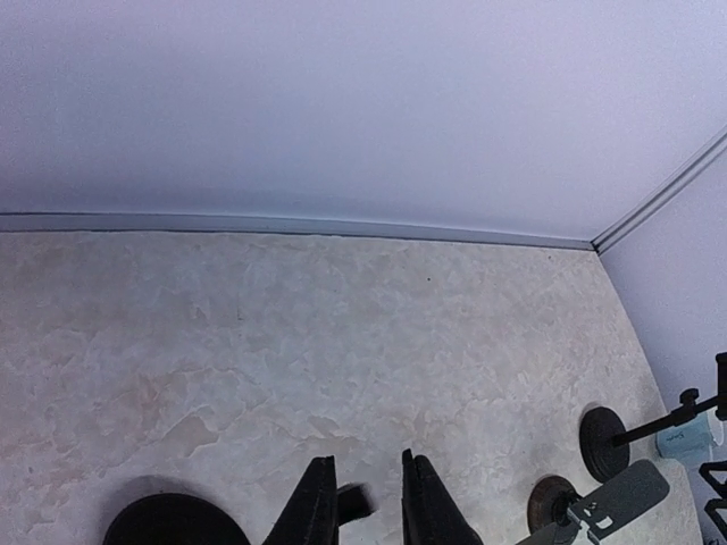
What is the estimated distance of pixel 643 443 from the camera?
50.4 centimetres

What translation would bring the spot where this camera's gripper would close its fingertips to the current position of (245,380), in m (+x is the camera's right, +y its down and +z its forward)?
(-0.101, 0.039, 0.223)

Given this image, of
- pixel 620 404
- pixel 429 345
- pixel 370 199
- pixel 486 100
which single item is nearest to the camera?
pixel 486 100

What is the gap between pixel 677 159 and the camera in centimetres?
57.6

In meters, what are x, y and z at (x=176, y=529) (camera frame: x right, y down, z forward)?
(-0.132, 0.180, 0.220)

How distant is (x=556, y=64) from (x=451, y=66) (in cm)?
12.2

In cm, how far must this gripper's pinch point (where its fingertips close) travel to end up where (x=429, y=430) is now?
29.7

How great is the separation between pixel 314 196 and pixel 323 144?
7.7 cm

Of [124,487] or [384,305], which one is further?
[384,305]

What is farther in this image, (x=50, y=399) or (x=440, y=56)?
(x=440, y=56)

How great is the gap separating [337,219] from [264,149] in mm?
151

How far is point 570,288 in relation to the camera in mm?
619

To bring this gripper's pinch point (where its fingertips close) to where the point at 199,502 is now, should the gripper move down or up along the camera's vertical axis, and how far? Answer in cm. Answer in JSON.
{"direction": "down", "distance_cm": 11.8}

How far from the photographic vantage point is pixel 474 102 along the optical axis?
0.37 meters

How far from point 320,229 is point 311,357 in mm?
158

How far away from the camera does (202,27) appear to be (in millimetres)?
229

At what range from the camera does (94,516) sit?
0.20 m

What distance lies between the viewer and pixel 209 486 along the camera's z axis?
25.8 cm

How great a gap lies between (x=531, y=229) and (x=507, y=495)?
1.491 feet

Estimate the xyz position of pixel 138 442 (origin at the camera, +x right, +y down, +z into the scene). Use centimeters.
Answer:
(-17.1, 12.7, 25.0)

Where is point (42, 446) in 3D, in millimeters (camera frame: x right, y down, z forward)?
(-239, 129, 210)

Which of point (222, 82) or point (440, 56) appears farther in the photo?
point (440, 56)

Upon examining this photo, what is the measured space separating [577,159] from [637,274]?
398mm

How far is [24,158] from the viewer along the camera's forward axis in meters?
0.25

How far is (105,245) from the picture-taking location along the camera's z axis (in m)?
0.32

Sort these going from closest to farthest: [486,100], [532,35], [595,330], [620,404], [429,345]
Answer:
[532,35], [486,100], [429,345], [620,404], [595,330]

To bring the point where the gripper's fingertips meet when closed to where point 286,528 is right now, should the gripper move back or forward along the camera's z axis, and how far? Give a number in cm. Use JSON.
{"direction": "back", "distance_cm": 3.2}
